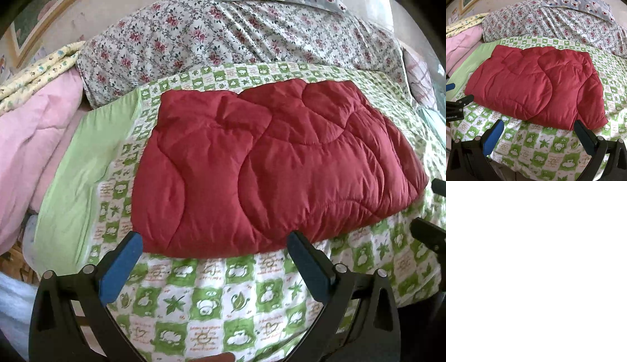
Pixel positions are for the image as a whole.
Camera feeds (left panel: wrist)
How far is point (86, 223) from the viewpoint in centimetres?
29.8

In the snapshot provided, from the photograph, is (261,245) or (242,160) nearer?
(261,245)

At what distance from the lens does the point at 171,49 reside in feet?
1.505

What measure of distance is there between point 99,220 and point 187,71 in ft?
1.815

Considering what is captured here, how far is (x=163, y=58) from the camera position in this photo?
1.584 ft

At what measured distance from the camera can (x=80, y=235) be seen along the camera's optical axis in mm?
279

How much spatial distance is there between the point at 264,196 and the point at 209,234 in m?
0.071

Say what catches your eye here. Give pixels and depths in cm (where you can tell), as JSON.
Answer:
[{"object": "red quilted jacket", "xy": [265, 164], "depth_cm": 18.7}, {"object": "floral duvet", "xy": [223, 36], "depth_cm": 43.2}, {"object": "yellow patterned blanket", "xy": [36, 69]}, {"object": "pink quilt", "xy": [36, 144]}, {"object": "plain green strip", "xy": [80, 178], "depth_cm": 39.4}, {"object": "green-and-white checked bed sheet", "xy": [206, 303], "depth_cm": 17.2}]

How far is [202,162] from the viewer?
0.209 meters

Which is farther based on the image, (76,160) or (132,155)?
(76,160)

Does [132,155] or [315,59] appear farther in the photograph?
[315,59]

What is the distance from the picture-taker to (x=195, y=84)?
0.536 m

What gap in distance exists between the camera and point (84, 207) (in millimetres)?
325

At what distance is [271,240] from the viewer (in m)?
0.173

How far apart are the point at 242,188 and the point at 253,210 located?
0.027 meters

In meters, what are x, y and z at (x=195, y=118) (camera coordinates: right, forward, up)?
(-0.031, 0.267, 0.104)

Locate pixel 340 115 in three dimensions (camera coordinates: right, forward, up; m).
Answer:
(0.195, 0.200, 0.103)

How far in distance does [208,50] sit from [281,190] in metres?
0.569
